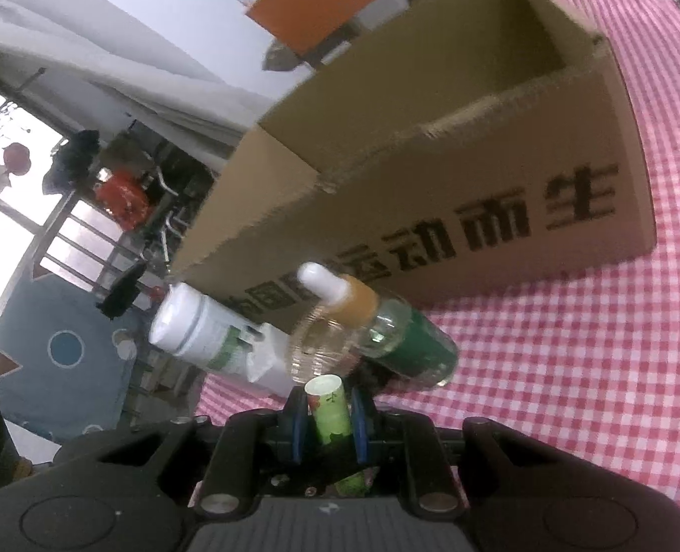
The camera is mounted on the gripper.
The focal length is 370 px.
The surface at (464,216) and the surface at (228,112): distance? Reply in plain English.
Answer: I'd say 119.6 cm.
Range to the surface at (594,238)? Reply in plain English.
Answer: Depth: 13.9 cm.
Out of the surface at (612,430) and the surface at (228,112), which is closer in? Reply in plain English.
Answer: The nearer one is the surface at (612,430).
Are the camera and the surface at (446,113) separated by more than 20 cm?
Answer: Yes.
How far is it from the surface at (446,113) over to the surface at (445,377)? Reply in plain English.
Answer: Looks like 25.5 cm.
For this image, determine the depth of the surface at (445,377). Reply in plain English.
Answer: About 18.4 cm.
